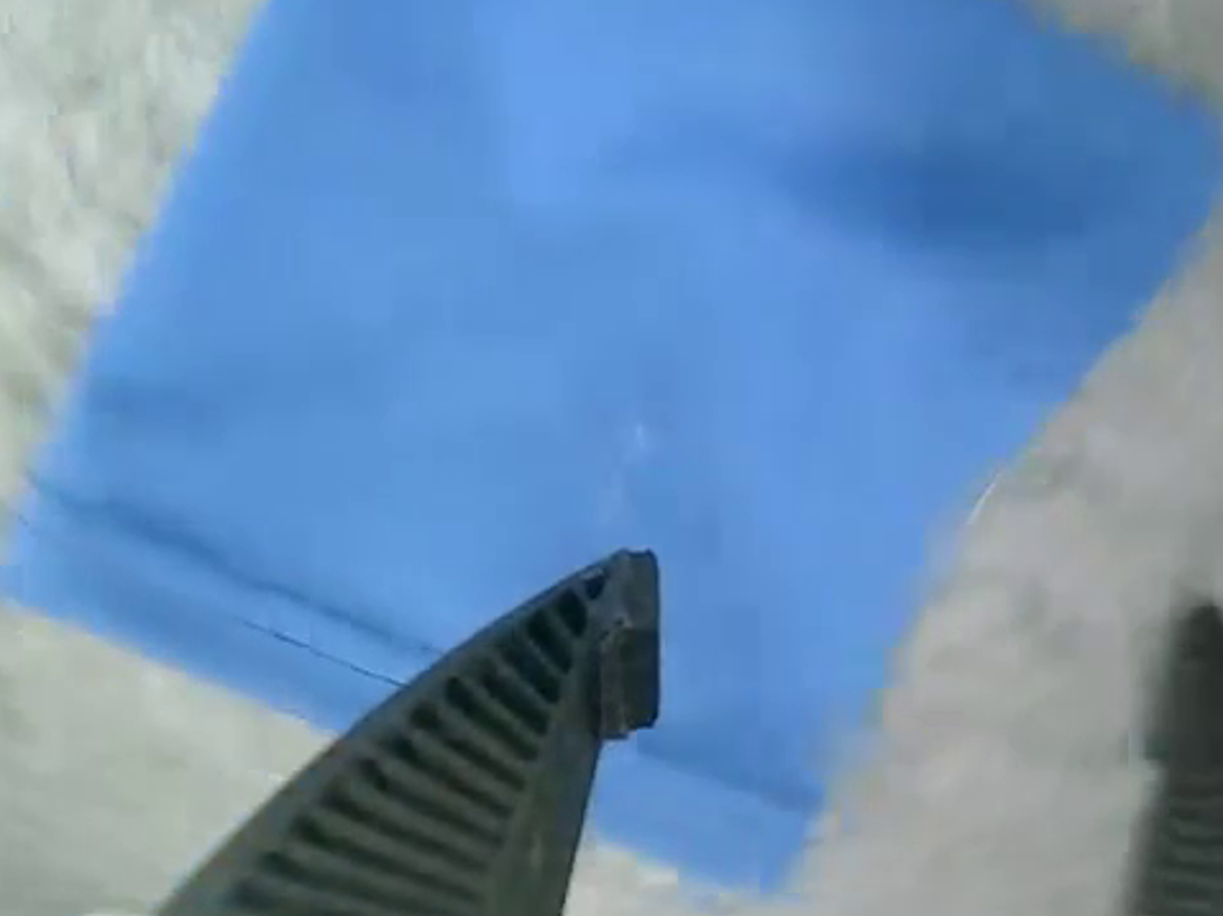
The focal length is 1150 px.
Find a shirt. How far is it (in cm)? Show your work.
Pixel: (620, 326)
Edges: (213, 116), (958, 508)
Apparent size = √((958 - 213)² + (508 - 116)²) = 842 px
True size ≈ 15.7 cm
Distance from the camera = focal length · true size / apparent size = 1150 · 15.7 / 842 = 21.4 cm
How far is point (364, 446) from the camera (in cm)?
22.4
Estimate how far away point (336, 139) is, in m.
0.21
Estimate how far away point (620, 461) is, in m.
0.22
